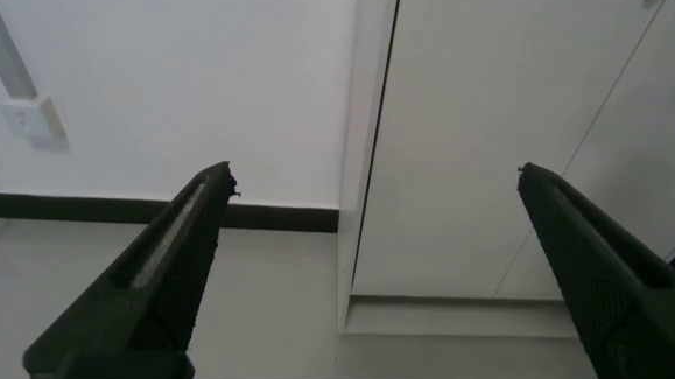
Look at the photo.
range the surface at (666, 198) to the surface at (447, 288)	0.350 m
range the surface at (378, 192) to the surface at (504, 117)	0.179 m
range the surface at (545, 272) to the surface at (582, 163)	0.239 m
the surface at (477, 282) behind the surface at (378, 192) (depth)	0.146 m
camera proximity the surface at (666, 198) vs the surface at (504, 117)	The surface at (504, 117)
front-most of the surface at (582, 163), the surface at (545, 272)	The surface at (582, 163)
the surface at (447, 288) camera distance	0.651 m
